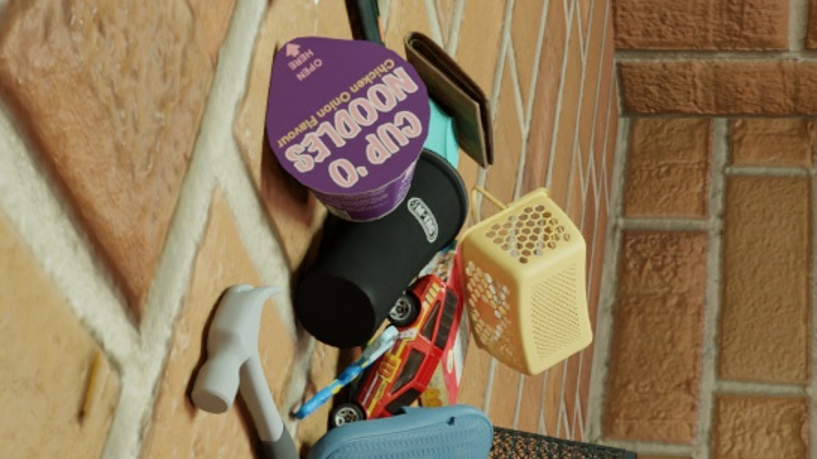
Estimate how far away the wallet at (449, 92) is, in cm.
132.5
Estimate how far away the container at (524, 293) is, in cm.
158.5
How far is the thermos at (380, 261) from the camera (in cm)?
117.4
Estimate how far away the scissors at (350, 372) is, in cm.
113.7
